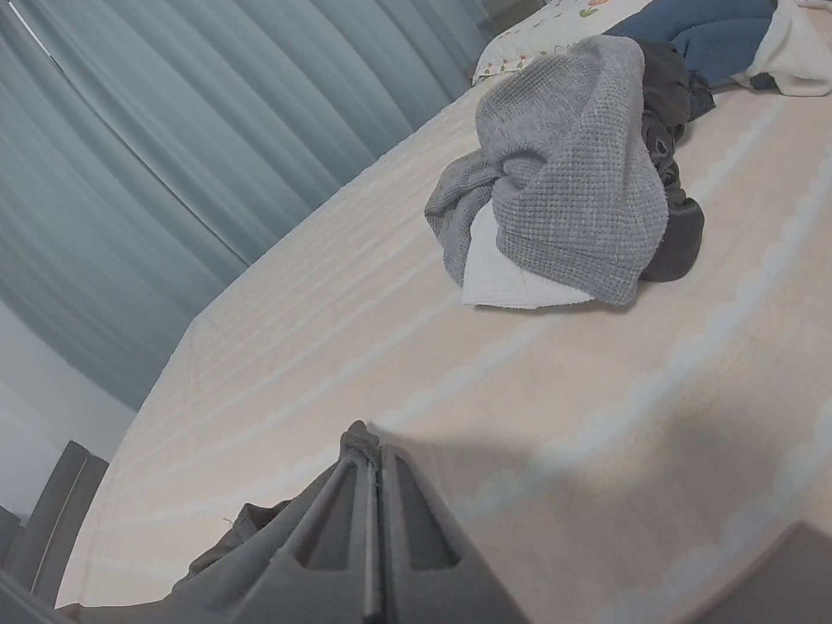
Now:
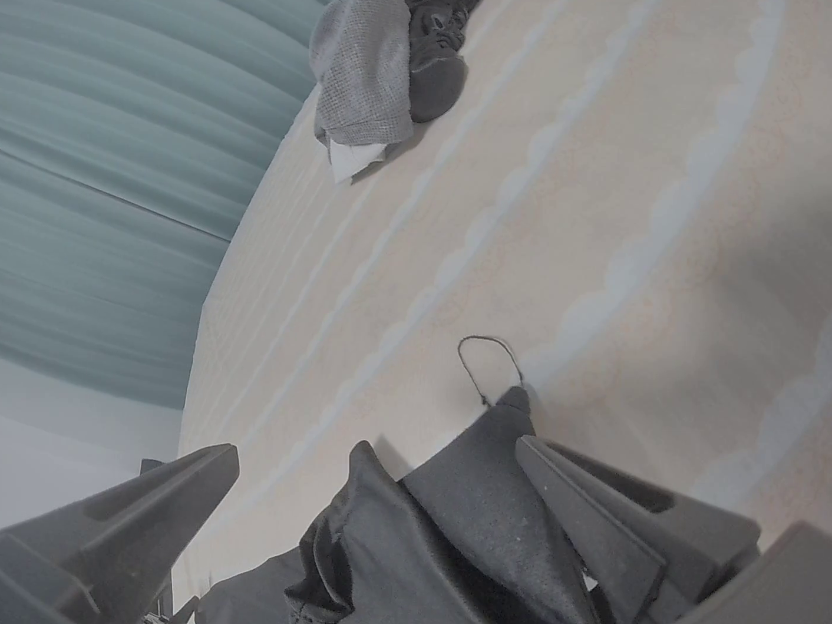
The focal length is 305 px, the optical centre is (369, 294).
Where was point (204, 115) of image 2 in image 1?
[272, 130]
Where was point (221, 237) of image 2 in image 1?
[240, 257]
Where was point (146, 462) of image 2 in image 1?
[71, 446]
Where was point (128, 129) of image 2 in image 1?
[191, 112]
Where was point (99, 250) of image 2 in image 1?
[113, 218]
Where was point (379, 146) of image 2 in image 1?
[578, 296]
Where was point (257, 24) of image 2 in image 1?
[358, 62]
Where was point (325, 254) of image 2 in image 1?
[415, 403]
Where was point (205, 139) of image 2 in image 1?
[263, 154]
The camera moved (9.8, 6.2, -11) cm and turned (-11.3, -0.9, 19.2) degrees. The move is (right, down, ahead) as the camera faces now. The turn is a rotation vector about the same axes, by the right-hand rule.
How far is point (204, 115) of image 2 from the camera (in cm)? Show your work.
Match in image 1: (272, 130)
Lens distortion: too large to triangulate
Depth ~ 113.9 cm
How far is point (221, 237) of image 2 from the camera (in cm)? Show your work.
Match in image 1: (240, 257)
Lens distortion: too large to triangulate
Depth ~ 150.4 cm
